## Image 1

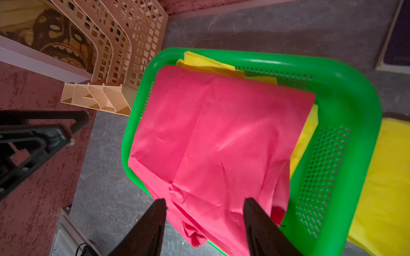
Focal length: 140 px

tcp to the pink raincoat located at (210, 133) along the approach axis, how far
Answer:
12.7 cm
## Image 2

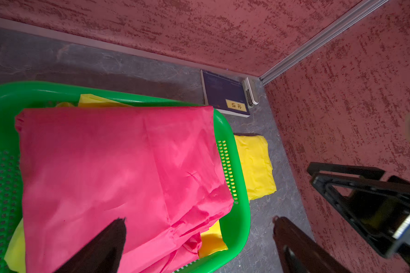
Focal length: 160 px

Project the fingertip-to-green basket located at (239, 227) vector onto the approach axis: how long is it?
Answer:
13.2 cm
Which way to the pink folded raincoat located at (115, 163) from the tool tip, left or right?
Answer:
left
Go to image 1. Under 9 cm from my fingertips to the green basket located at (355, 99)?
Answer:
no
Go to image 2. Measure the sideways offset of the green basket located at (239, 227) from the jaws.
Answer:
right 7.5 cm
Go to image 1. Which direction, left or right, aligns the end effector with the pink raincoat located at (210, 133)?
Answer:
right
